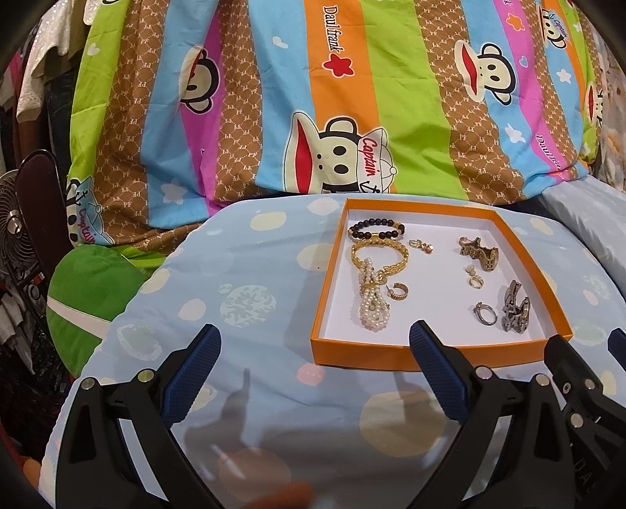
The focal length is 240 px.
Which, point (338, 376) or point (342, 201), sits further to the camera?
point (342, 201)

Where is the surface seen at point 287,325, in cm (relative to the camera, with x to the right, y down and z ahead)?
(-2.0, 5.6, 18.2)

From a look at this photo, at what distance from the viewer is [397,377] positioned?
136 mm

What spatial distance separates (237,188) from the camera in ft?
1.519

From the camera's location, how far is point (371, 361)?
0.137 meters

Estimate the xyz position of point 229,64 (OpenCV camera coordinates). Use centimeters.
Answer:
(-20.3, -46.4, 42.7)

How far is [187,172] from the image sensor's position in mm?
463

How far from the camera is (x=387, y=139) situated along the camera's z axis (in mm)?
406

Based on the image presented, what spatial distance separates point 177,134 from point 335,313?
0.507m

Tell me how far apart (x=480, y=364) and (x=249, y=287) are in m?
0.206

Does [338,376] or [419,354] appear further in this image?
[338,376]

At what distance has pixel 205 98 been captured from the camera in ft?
1.503

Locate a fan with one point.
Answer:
(16,231)

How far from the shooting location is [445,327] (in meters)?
0.163

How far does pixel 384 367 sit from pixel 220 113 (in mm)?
581

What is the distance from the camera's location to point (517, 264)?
192mm

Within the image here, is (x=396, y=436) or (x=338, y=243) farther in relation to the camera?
(x=338, y=243)

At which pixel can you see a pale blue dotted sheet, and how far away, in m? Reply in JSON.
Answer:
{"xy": [254, 282], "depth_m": 0.227}

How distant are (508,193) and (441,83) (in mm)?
269
